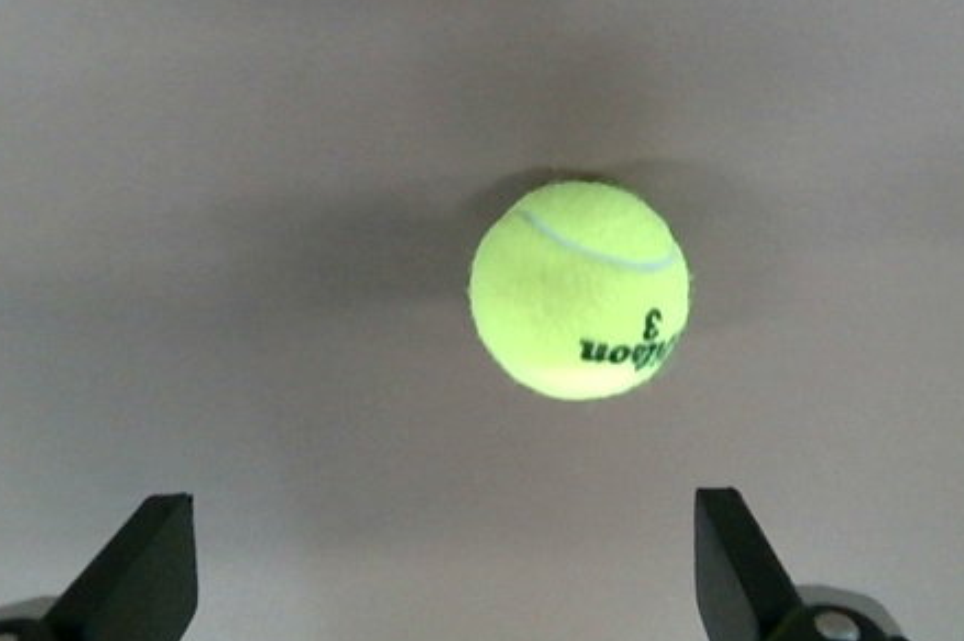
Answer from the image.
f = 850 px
Relative to the jaws, the side-to-side position of the tennis ball near (580,282) is 3.4 cm right.
For the jaws to point directly at the tennis ball near (580,282), the camera frame direction is up.
The along-axis distance from the fingertips to the tennis ball near (580,282) works out to 8.1 cm.
